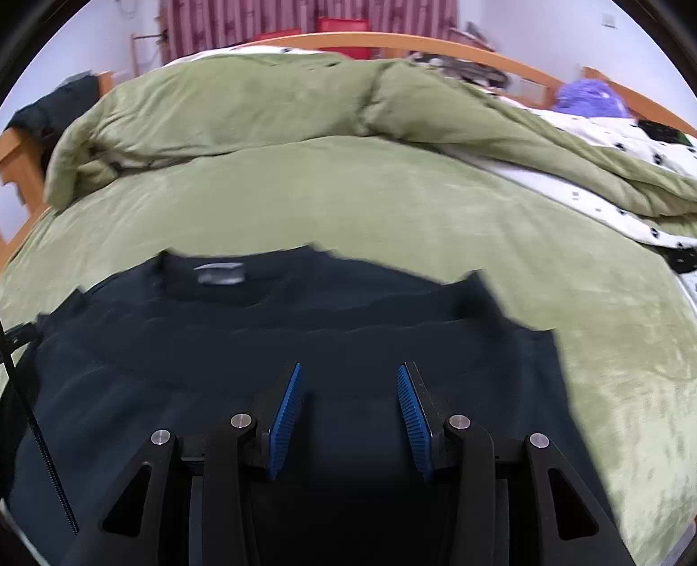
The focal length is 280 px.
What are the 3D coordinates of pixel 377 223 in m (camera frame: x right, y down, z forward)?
(0.030, -0.063, 0.286)

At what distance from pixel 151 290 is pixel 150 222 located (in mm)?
169

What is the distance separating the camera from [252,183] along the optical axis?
0.358m

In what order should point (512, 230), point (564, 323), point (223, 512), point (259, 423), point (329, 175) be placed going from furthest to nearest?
point (329, 175), point (512, 230), point (564, 323), point (259, 423), point (223, 512)

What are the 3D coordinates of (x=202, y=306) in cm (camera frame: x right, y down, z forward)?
(-11.8, 1.8, 20.0)

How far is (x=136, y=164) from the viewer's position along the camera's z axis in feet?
1.518

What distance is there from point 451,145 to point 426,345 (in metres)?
0.390

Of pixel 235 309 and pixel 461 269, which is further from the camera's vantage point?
pixel 461 269

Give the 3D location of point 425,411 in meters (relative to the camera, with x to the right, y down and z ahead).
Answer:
(0.026, 0.042, 0.082)

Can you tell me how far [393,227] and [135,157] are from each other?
0.615 m

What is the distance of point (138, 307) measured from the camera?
0.196 meters

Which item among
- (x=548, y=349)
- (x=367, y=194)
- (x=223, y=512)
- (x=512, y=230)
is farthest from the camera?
(x=367, y=194)

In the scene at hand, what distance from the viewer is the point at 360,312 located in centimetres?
19.0

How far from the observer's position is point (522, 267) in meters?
0.238

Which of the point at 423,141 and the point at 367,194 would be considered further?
the point at 423,141

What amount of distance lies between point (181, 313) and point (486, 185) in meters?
0.409

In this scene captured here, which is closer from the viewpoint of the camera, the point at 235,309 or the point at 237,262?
the point at 235,309

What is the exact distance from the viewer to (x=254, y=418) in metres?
0.074

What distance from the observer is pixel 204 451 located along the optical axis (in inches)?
2.28

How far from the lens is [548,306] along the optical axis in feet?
0.667

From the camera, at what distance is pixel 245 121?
45.7cm

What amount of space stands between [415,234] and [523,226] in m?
0.150

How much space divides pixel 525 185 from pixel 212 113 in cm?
60.9
